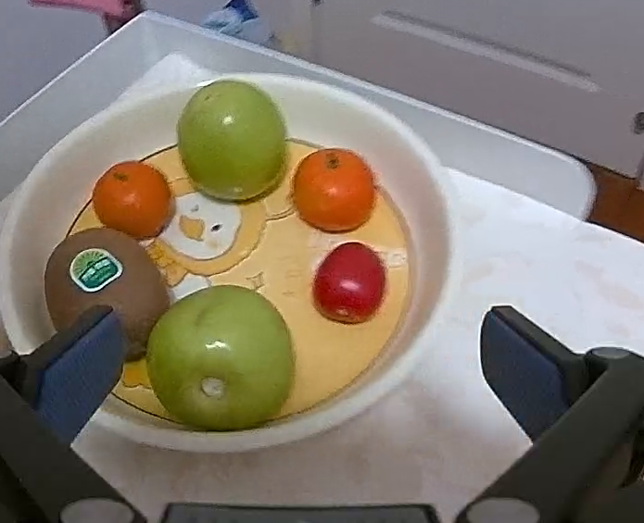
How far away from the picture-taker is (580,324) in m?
0.294

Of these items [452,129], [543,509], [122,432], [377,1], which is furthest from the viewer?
[377,1]

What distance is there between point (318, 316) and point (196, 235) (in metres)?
0.072

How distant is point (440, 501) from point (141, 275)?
0.476 feet

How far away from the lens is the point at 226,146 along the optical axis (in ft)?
1.000

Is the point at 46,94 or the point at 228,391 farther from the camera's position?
the point at 46,94

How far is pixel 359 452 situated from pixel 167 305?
0.095 meters

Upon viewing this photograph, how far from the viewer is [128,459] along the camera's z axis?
0.262 m

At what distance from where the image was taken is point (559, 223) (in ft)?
1.062

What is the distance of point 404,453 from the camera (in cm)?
26.3

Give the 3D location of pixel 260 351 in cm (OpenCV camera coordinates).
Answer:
(-2.1, 3.1, 23.9)

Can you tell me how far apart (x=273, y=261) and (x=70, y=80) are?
0.156 m

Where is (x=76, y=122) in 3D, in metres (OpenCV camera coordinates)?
(-0.137, -0.075, 0.363)

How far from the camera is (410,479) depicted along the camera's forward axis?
0.256 meters

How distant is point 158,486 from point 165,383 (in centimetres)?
4.9

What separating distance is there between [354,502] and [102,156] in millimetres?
206

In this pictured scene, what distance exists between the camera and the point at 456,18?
4.209 feet

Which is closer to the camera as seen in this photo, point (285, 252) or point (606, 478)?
point (606, 478)

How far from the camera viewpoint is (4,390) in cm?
8.2

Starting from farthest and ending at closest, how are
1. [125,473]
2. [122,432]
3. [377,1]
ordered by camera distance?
[377,1] > [125,473] > [122,432]

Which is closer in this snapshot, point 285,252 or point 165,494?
point 165,494

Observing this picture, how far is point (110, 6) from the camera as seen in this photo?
54.0 centimetres

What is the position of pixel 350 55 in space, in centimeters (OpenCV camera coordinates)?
(6.6, -46.1, 150.0)
